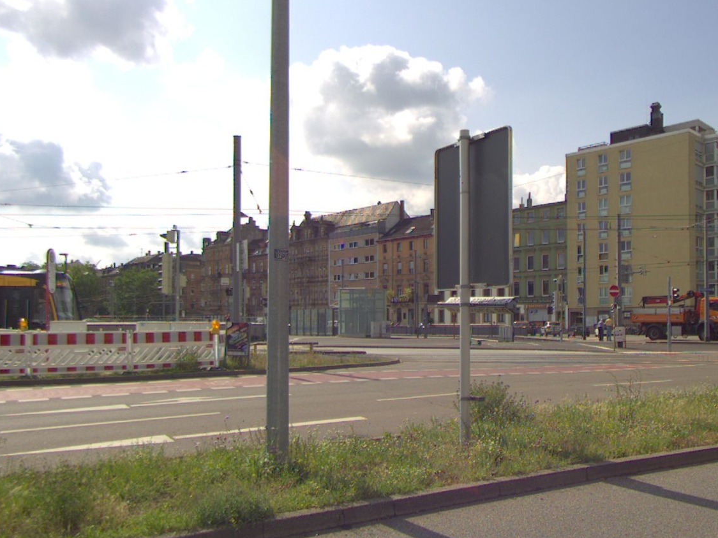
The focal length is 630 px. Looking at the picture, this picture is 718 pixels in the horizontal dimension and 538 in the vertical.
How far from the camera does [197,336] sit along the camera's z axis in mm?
16422

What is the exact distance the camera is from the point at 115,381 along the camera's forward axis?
13.6m

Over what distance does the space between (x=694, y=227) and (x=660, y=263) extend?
5.65 metres

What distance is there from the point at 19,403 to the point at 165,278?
12.6 m

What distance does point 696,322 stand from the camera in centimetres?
4772

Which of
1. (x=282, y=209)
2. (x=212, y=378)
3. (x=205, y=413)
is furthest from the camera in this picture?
(x=212, y=378)

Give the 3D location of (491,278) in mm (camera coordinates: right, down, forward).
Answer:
(1383, 102, 6490)

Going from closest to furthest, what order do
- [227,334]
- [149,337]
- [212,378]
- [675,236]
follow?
1. [212,378]
2. [149,337]
3. [227,334]
4. [675,236]

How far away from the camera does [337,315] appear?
56626 mm

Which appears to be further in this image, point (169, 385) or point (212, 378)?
point (212, 378)

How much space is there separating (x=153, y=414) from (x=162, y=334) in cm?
677

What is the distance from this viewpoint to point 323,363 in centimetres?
1803

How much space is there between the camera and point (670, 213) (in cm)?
7208

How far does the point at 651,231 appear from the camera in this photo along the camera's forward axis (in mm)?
73538

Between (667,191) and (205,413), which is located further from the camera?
(667,191)

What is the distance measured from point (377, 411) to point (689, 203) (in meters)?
73.5

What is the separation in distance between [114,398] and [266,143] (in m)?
7.22

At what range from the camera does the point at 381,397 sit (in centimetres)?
1116

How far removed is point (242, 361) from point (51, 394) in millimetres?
5856

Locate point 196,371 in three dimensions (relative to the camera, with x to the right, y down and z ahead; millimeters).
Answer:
(-4050, 2468, 15744)

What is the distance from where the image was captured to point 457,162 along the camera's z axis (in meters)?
6.83

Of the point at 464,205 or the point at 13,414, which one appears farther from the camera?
the point at 13,414

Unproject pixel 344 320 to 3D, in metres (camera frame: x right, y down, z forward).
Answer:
(-1.23, 4.51, 56.99)
